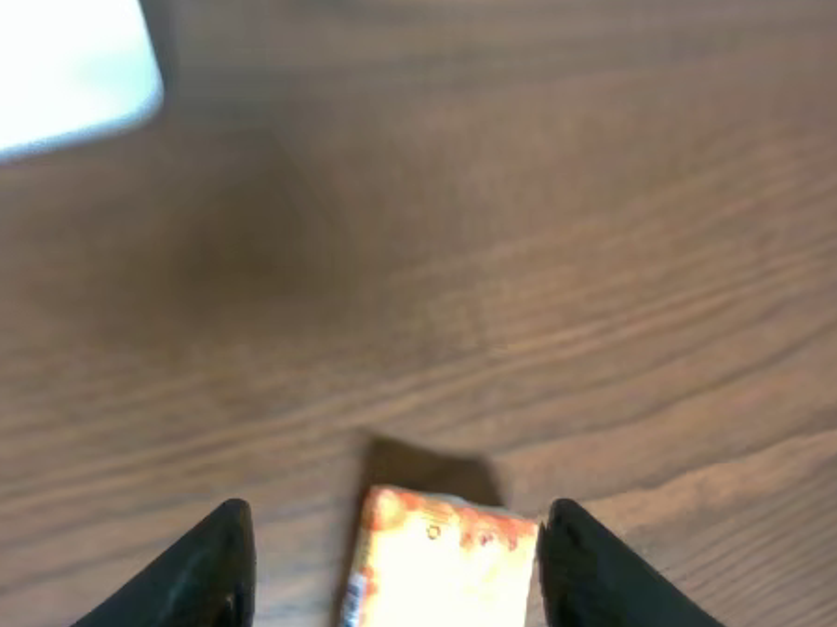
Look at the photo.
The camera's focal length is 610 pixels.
### How far should the hand move laterally to line up with the red-labelled packet?
14 mm to the right

### How far should I advance the hand so its fingertips are level with the red-labelled packet?
Options: 130 mm | 83 mm | 34 mm | 53 mm
53 mm

